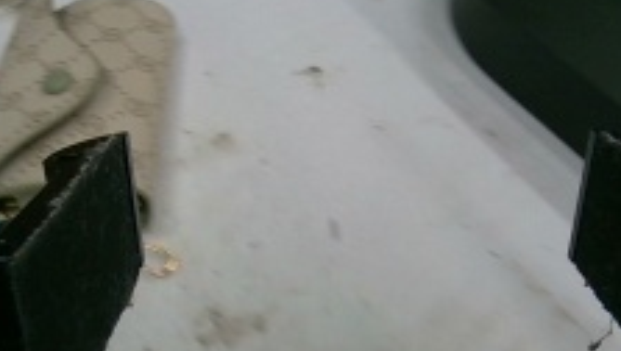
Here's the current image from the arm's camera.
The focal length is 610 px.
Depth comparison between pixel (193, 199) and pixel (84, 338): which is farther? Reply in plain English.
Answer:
Pixel (193, 199) lies farther out.
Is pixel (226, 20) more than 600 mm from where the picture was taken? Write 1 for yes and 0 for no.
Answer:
0
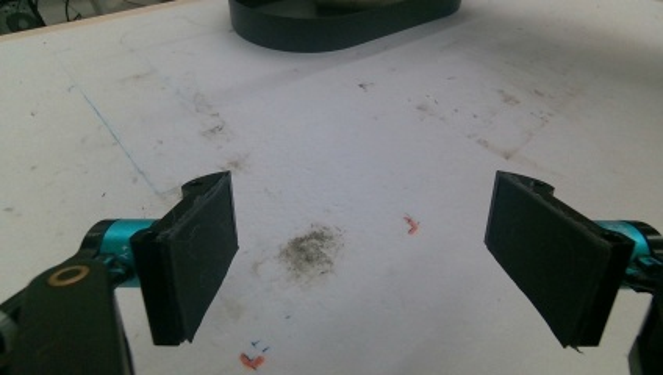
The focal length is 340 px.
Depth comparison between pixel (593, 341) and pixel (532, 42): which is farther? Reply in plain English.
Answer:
Pixel (532, 42) lies farther out.
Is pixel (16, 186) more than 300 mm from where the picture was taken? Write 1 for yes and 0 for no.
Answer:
0
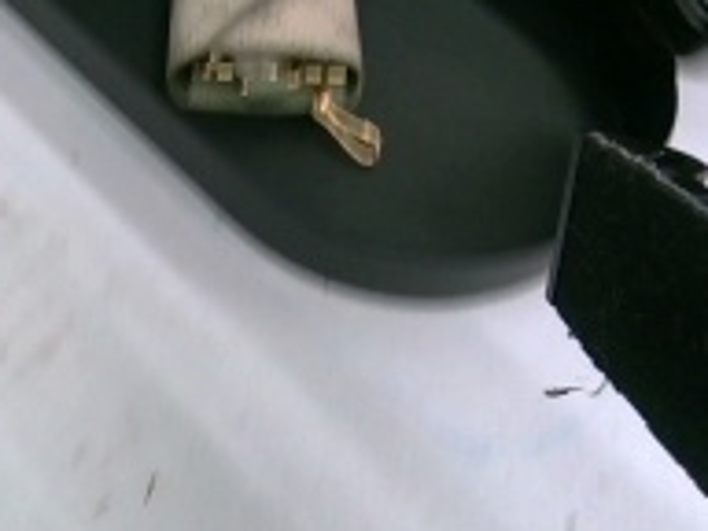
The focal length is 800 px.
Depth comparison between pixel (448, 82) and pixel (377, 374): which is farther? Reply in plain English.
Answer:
Pixel (448, 82) lies farther out.
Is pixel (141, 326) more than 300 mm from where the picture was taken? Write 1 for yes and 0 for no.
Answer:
0
